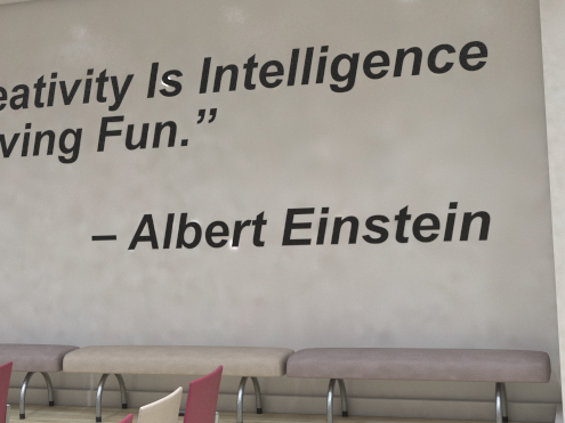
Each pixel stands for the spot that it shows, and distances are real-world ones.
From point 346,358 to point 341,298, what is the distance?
0.67 m

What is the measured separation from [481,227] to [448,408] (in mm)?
1367

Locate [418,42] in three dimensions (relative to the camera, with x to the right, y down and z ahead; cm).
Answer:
(102, -128, 773)

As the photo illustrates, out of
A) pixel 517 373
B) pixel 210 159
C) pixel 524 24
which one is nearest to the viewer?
pixel 517 373

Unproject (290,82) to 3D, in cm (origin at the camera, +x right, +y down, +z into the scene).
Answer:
(6, -102, 801)

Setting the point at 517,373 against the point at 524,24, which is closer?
the point at 517,373

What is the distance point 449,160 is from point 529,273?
998 millimetres

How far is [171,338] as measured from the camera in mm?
8369

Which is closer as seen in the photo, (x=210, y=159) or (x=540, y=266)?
(x=540, y=266)

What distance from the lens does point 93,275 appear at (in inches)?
337

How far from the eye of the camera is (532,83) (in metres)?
7.52

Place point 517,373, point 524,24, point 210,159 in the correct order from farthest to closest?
point 210,159, point 524,24, point 517,373

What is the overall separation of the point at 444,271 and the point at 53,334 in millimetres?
3376

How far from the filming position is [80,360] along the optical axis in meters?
7.97

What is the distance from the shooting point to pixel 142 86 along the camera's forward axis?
27.4ft

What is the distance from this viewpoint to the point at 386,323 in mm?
7881

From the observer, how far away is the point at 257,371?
7566 mm

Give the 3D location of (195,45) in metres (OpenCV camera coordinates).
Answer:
(-0.71, -1.37, 8.22)

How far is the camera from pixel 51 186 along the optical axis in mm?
8629

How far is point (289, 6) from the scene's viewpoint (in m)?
7.99

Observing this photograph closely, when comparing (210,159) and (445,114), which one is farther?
(210,159)

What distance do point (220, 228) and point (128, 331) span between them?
3.95 feet

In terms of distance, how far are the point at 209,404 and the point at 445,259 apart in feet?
10.6
